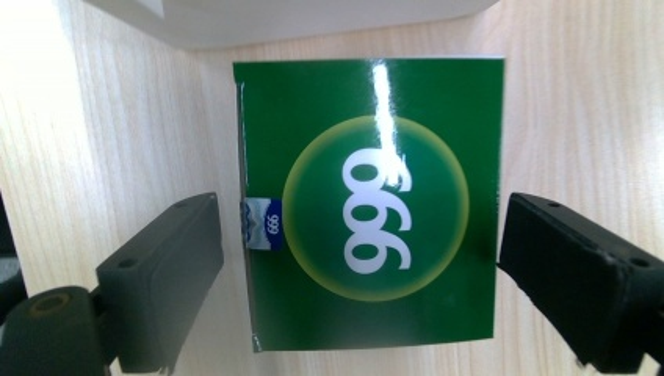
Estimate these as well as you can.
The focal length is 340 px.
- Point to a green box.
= (368, 206)
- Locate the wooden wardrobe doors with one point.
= No wooden wardrobe doors in this image.
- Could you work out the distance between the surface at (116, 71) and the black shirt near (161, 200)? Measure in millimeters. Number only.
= Not in this picture.
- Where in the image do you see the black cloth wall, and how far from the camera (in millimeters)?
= Black cloth wall not visible.
